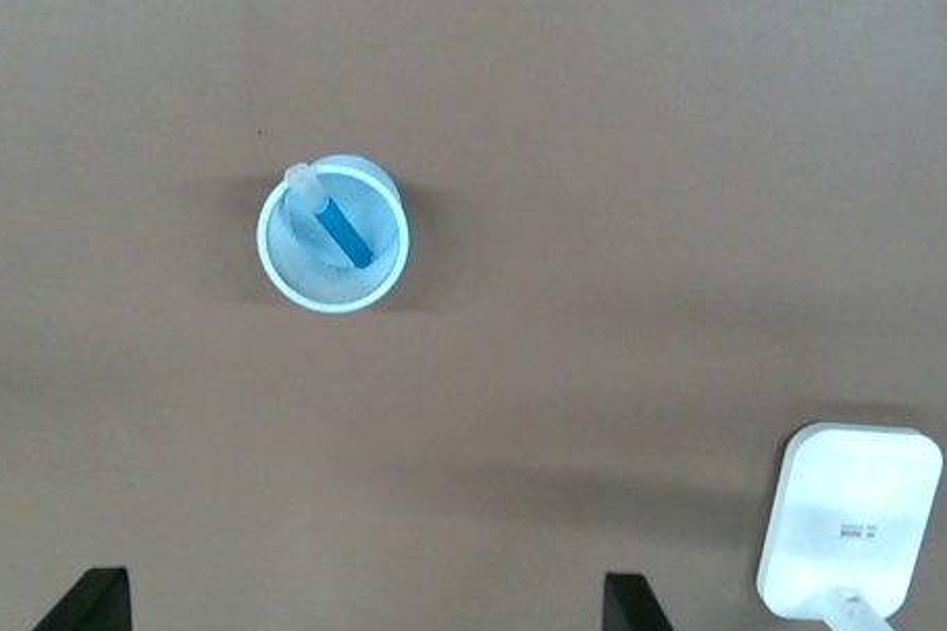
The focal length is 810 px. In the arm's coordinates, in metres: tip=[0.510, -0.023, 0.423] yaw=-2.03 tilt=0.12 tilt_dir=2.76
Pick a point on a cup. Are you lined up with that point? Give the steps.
Cup: at (381, 275)
Going straight down, the gripper lands at: (398, 266)
Gap right in the image ≈ -0.012 m
Gap up in the image ≈ -0.008 m
Image right, in the arm's axes = (cos(yaw), sin(yaw)) = (cos(-2.03), sin(-2.03)) = (-0.443, -0.896)
Image up, in the arm's axes = (-sin(yaw), cos(yaw)) = (0.896, -0.443)
Move = gap right × image right + gap up × image up = -0.012 × (-0.443, -0.896) + (-0.008) × (0.896, -0.443) = (-0.002, 0.014) m
Goal = tip + move = (0.510, -0.023) + (-0.002, 0.014) = (0.508, -0.009) m
Distance to move = √((-0.002)² + 0.014²) = 0.014 m
Lined up (within 0.02 m)? 0.014 < 0.02, so yes
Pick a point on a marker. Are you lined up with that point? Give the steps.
Marker: at (338, 228)
Going straight down, the gripper lands at: (398, 266)
Gap right in the image ≈ -0.041 m
Gap up in the image ≈ 0.017 m
Image right, in the arm's axes = (cos(yaw), sin(yaw)) = (cos(-2.03), sin(-2.03)) = (-0.443, -0.896)
Image up, in the arm's axes = (-sin(yaw), cos(yaw)) = (0.896, -0.443)
Move = gap right × image right + gap up × image up = -0.041 × (-0.443, -0.896) + 0.017 × (0.896, -0.443) = (0.033, 0.029) m
Goal = tip + move = (0.510, -0.023) + (0.033, 0.029) = (0.543, 0.006) m
Distance to move = √(0.033² + 0.029²) = 0.044 m
Lined up (within 0.02 m)? 0.044 ≥ 0.02, so no
